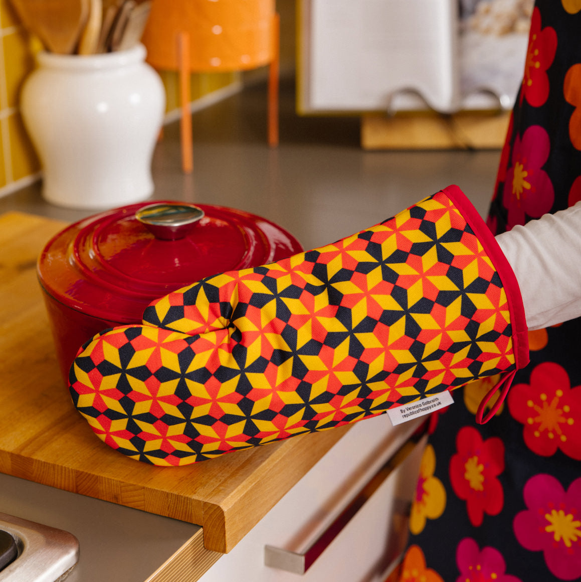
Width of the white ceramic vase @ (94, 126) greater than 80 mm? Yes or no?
yes
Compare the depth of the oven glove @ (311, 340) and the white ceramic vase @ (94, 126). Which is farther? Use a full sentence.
Seen from the camera, of the oven glove @ (311, 340) and the white ceramic vase @ (94, 126) the further one is the white ceramic vase.
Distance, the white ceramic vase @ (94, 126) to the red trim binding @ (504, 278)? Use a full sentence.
The distance from the white ceramic vase @ (94, 126) to the red trim binding @ (504, 278) is 77.8 cm.
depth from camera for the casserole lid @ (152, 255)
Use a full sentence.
The camera sees the casserole lid @ (152, 255) at a depth of 84.5 cm.
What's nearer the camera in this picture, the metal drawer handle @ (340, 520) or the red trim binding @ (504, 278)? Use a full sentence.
In the depth comparison of the metal drawer handle @ (340, 520) and the red trim binding @ (504, 278), the closer one is the red trim binding.
